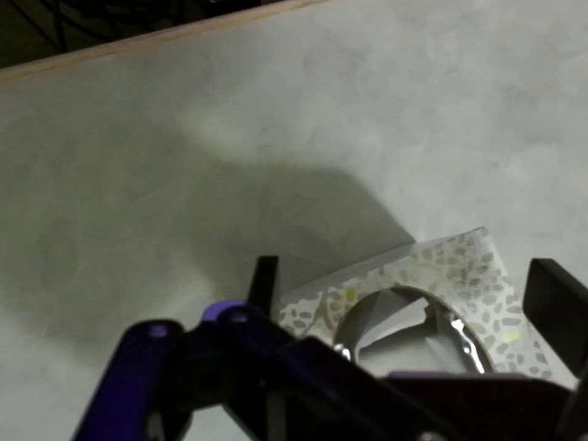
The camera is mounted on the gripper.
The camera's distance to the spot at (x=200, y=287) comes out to 33 cm.
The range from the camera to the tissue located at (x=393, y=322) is 18 cm.
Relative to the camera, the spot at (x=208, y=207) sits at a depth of 33 cm.
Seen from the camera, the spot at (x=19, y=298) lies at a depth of 34 cm.
